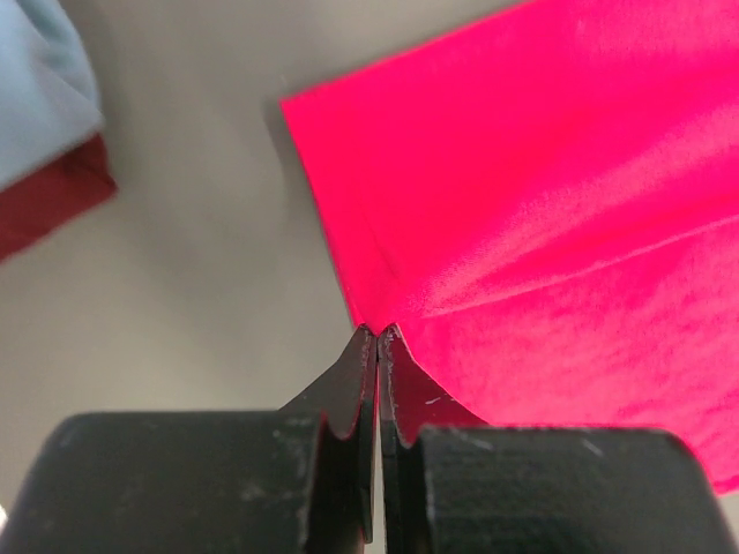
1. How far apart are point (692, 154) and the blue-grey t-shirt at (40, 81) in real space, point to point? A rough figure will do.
Straight line: 27 cm.
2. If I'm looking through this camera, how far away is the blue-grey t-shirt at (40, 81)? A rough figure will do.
14 cm.
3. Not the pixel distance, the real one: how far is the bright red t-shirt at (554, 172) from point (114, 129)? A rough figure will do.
It's about 20 cm.
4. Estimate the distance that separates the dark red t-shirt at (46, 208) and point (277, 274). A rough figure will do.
I get 10 cm.
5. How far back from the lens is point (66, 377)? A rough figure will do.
23 cm.
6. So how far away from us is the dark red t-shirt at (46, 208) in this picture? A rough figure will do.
It's about 19 cm away.
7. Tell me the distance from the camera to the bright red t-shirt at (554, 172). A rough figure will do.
The bright red t-shirt at (554, 172) sits about 21 cm away.
